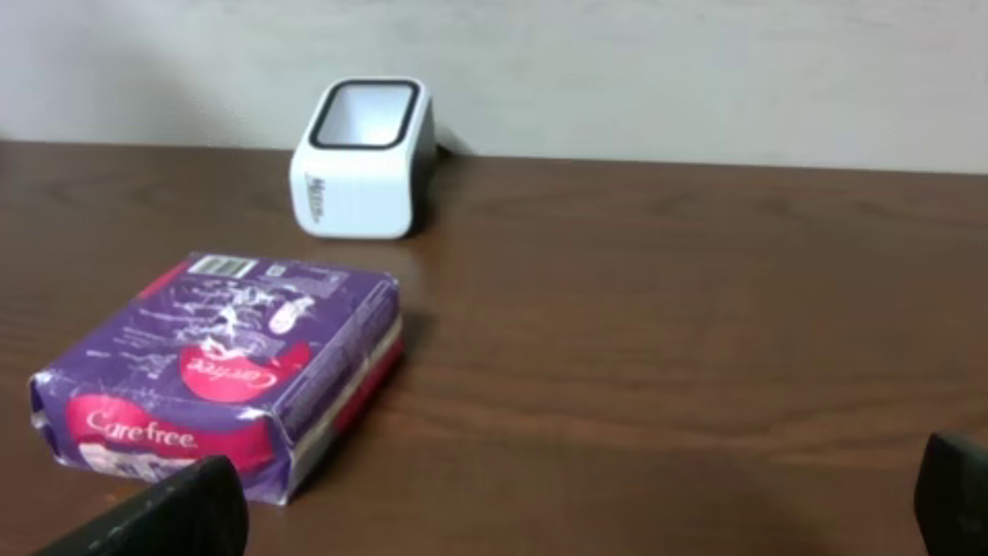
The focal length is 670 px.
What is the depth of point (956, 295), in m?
0.422
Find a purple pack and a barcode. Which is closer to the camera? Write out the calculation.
Purple pack: pixel (231, 369), depth ≈ 28.1 cm
Barcode: pixel (227, 266), depth ≈ 35.0 cm
Depths: 28.1 < 35.0
Answer: purple pack
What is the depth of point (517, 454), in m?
0.316
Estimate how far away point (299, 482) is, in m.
0.289
